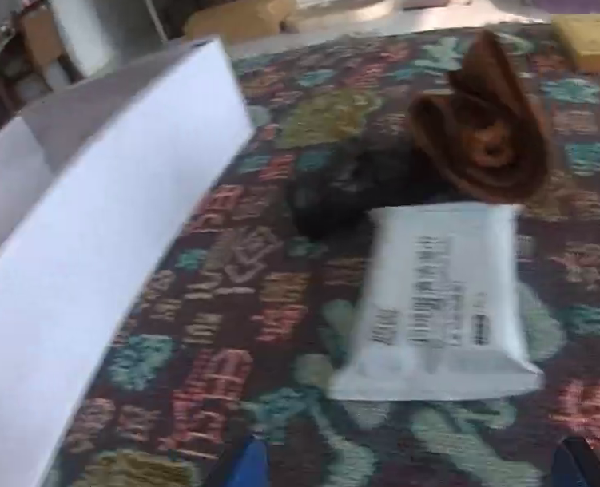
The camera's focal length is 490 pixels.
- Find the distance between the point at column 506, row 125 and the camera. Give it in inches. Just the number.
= 9.0
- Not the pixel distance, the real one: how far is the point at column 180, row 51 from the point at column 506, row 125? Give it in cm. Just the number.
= 27.4
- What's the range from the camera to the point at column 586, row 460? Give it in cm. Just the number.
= 7.9
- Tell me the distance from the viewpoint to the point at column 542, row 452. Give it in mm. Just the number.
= 155
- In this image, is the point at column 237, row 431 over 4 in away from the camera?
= Yes
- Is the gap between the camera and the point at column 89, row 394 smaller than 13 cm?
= No
